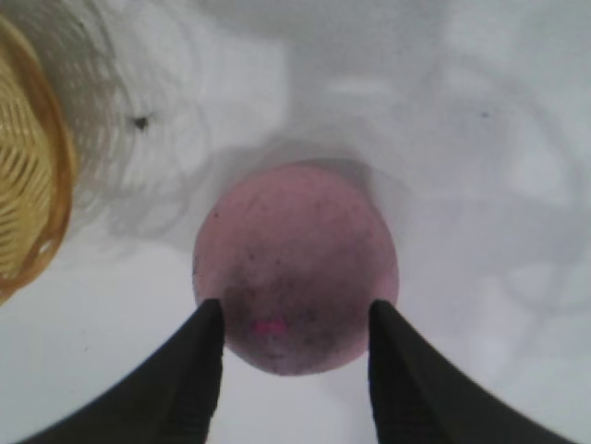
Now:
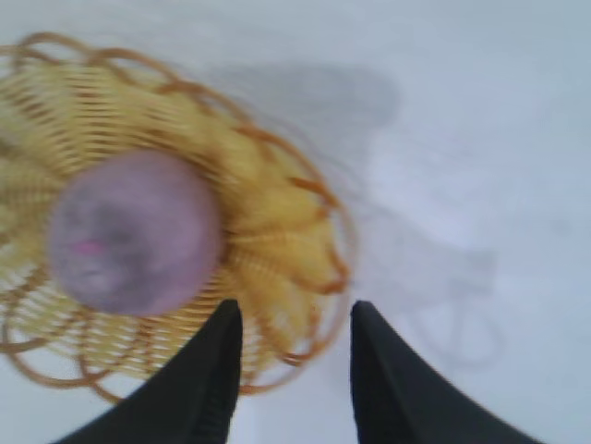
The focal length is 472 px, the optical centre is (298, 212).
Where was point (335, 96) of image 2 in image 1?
out of view
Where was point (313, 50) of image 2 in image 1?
out of view
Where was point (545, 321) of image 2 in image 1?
[429, 122]
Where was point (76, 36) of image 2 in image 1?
out of view
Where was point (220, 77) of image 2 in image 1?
out of view
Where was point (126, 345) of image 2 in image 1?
out of view
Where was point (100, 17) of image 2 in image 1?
out of view
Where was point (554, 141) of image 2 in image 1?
out of view
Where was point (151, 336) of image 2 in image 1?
out of view
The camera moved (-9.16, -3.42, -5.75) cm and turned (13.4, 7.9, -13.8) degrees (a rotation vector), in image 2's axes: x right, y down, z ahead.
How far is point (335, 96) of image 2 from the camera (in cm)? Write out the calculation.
Match in image 1: out of view, so can't triangulate
Estimated depth ≈ 20.9 cm
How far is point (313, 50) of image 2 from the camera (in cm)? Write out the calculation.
Match in image 1: out of view, so can't triangulate
Estimated depth ≈ 20.7 cm
